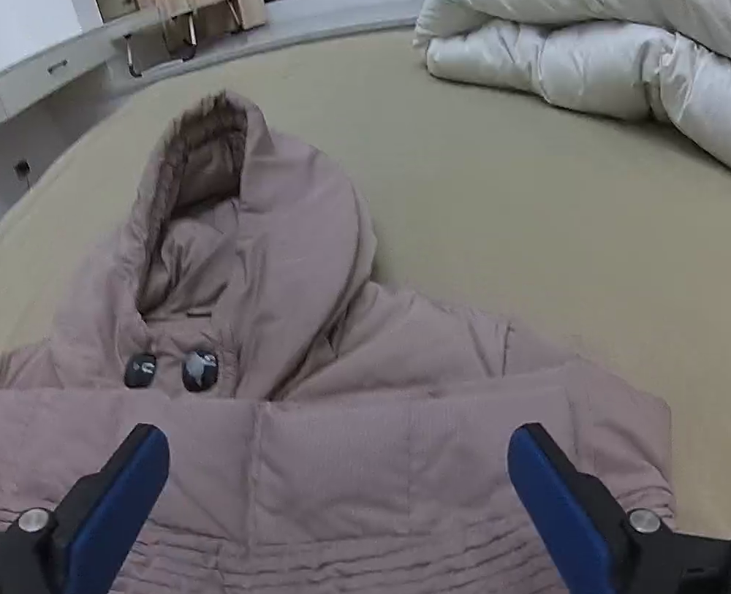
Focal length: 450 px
Give the depth of the olive bed near (591, 262) relative to the camera. In cm, please. 33.3 centimeters
Give the depth of the mauve hooded puffer coat near (306, 496) relative to the camera. In cm, please. 17.8 centimeters
Give the depth of pixel (107, 61) relative to the camera. In cm, please. 173.3 centimeters
Give the depth of the rolled white duvet near (664, 65) relative to the camera. In cm, please. 39.1 centimeters
Give the depth of pixel (422, 534) relative to the camera. In cm, please. 16.6 centimeters
